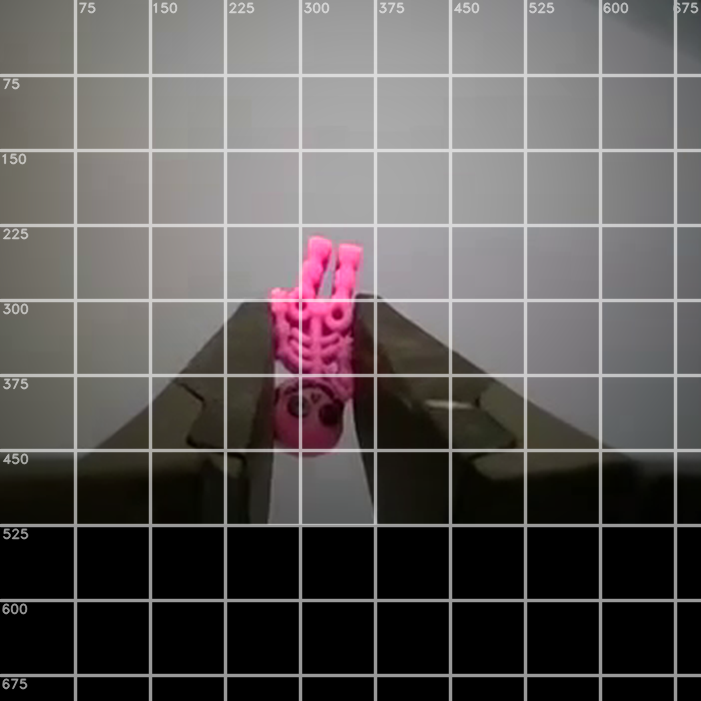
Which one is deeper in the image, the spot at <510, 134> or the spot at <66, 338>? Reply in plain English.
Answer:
the spot at <510, 134>
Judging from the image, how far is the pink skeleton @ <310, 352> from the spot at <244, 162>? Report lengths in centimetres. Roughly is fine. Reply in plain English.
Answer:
Somewhere around 9 cm.
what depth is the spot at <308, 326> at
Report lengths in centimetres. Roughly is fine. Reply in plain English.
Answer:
Close to 10 cm.
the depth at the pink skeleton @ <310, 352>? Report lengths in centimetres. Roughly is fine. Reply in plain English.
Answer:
It's 10 cm away.
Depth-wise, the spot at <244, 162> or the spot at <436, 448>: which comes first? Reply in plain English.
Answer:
The spot at <436, 448> is closer.
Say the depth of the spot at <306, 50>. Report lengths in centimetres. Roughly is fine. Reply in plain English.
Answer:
That's 19 cm.
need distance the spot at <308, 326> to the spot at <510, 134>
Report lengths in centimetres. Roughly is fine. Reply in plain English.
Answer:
It comes to 11 cm.
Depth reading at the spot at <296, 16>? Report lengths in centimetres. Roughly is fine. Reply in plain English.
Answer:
Estimated at 20 cm.
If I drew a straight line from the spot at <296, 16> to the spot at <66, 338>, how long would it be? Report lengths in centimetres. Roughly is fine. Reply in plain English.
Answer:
roughly 12 cm
